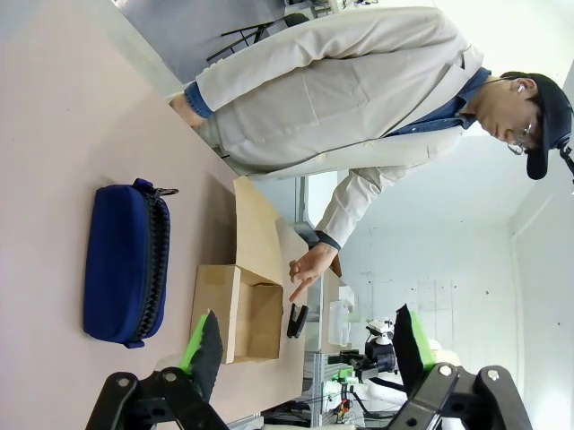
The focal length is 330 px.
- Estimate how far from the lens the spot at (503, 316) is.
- I'd say 269 cm.
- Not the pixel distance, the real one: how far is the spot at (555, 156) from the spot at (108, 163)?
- It's about 274 cm.
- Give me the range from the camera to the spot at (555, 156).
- The camera is 184 cm from the spot at (555, 156).
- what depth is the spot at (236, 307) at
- The spot at (236, 307) sits about 58 cm away.
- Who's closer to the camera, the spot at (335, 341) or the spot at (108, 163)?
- It's the spot at (108, 163).
